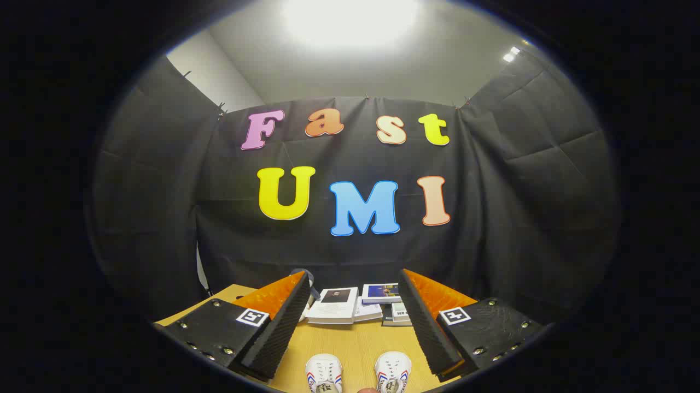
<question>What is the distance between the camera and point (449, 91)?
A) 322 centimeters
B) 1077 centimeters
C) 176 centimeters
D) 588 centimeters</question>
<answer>C)</answer>
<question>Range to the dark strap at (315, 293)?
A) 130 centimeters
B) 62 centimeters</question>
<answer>B)</answer>
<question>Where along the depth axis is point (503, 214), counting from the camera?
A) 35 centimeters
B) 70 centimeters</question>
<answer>B)</answer>
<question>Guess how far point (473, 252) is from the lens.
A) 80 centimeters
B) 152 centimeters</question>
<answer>A)</answer>
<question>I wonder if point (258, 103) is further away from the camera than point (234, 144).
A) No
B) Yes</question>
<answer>B)</answer>
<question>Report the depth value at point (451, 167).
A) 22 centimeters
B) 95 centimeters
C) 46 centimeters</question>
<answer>B)</answer>
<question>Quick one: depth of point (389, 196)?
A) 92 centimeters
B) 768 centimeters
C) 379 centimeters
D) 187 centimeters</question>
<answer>A)</answer>
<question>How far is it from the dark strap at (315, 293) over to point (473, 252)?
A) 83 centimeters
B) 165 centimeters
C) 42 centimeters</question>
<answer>A)</answer>
